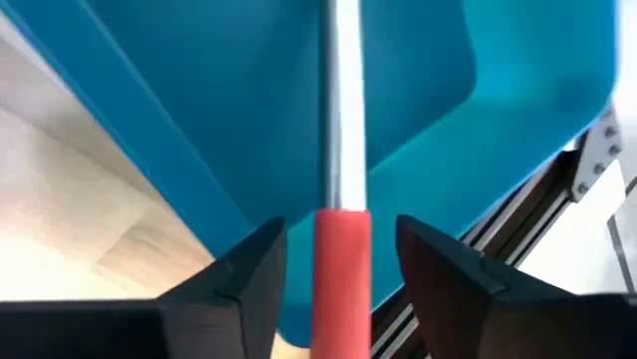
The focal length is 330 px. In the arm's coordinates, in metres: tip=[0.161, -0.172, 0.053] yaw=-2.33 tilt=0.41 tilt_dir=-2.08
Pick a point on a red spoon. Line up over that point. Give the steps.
Red spoon: at (339, 179)
Where the gripper would land: (347, 232)
Error right in the image: about -0.005 m
Error up in the image: about 0.020 m
Image right, in the arm's axes = (cos(yaw), sin(yaw)) = (cos(-2.33), sin(-2.33)) = (-0.688, -0.725)
Image up, in the arm's axes = (-sin(yaw), cos(yaw)) = (0.725, -0.688)
Move = error right * image right + error up * image up = -0.005 * (-0.688, -0.725) + 0.020 * (0.725, -0.688) = (0.018, -0.010) m
New position = tip + move = (0.161, -0.172) + (0.018, -0.010) = (0.179, -0.182) m
Length of the move = sqrt(0.018^2 + (-0.010)^2) = 0.021 m
Already lined up (within 0.02 m)? 0.021 >= 0.02, so no
